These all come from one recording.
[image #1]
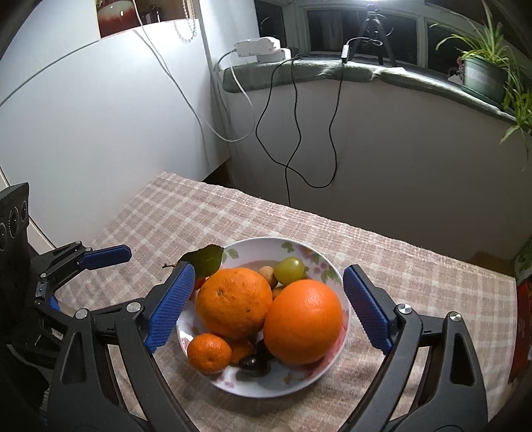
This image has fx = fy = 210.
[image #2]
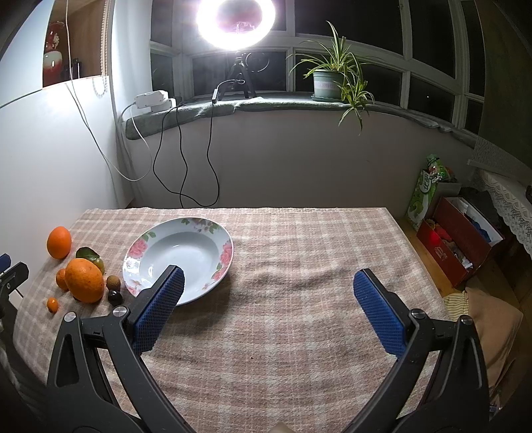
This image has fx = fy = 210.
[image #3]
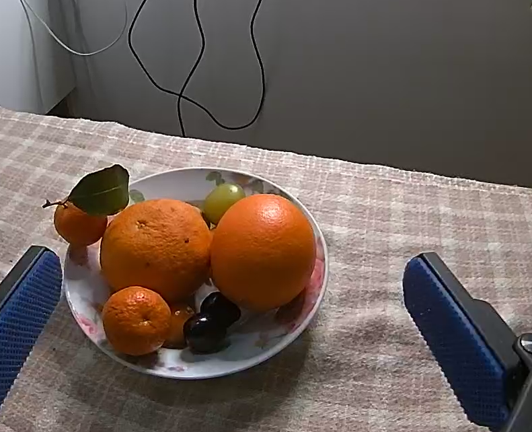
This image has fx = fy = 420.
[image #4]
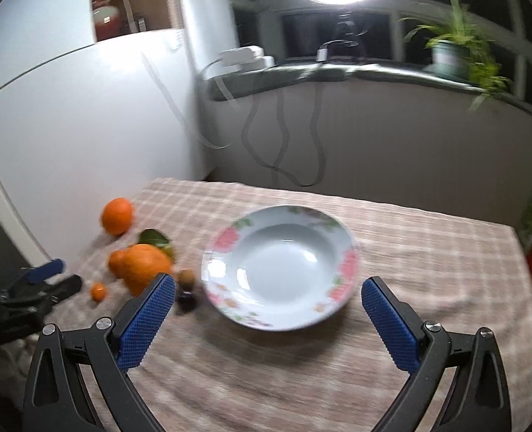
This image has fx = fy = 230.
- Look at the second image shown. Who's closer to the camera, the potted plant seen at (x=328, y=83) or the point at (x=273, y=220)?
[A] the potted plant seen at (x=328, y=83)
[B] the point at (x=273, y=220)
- B
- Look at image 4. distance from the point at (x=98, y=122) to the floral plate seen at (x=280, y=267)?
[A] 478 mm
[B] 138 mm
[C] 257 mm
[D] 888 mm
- A
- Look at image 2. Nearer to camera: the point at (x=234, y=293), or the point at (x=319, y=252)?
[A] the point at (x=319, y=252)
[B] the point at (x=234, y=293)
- B
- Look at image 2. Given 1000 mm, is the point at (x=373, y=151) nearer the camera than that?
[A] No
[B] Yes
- B
